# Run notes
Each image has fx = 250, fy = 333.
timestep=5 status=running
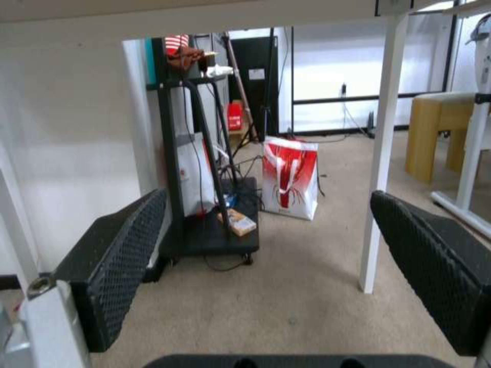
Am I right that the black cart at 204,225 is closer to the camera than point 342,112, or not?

yep

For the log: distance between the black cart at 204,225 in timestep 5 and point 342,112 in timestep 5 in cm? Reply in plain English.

230.1 centimeters

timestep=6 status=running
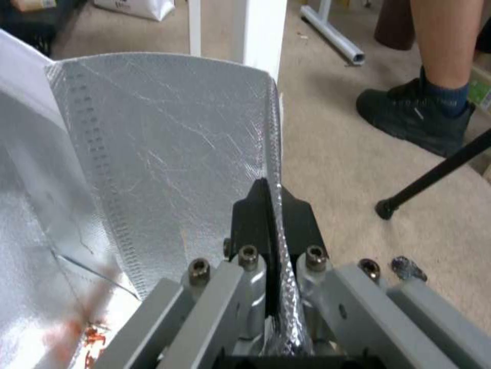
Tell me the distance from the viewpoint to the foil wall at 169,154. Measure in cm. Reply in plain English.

I'd say 16.8 centimeters.

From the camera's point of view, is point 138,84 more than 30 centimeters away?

nope

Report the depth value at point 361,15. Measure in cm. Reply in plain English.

Somewhere near 152.7 centimeters.

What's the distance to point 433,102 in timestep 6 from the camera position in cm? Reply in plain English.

Somewhere near 65.0 centimeters.

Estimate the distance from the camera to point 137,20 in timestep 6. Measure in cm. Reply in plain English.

Approximately 102.0 centimeters.

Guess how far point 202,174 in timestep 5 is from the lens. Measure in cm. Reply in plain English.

I'd estimate 113.0 centimeters.

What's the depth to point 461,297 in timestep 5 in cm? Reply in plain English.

About 7.2 centimeters from the camera.

